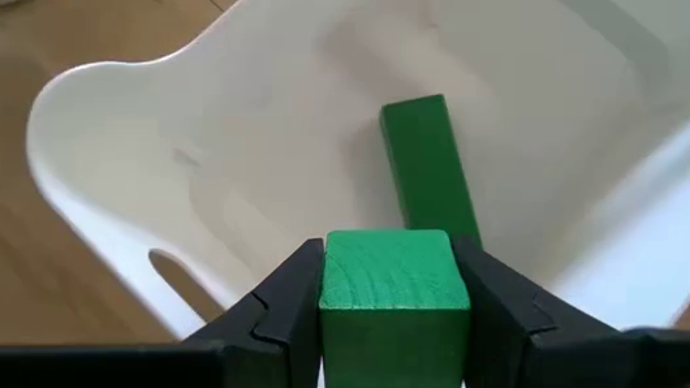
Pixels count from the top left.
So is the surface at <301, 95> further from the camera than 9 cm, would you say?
yes

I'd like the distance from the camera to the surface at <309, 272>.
Somewhere near 8.5 cm.

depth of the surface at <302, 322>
Depth: 7.4 cm.

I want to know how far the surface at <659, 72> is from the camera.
18.4 cm.

